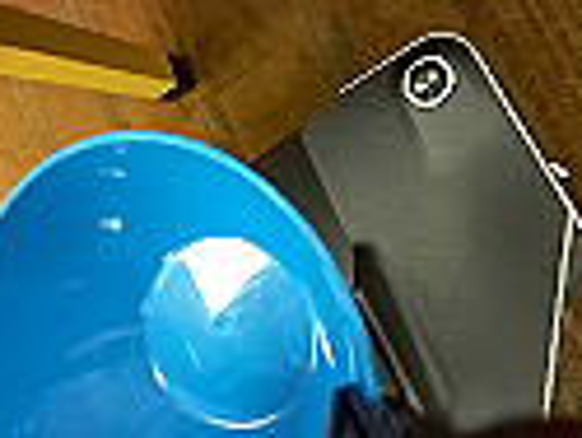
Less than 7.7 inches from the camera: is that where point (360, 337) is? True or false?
true
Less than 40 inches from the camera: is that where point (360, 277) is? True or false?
true
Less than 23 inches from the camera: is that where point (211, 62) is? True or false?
false
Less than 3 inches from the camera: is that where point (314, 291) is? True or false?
false
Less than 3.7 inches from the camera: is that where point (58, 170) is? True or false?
false
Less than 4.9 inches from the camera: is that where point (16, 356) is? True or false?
false
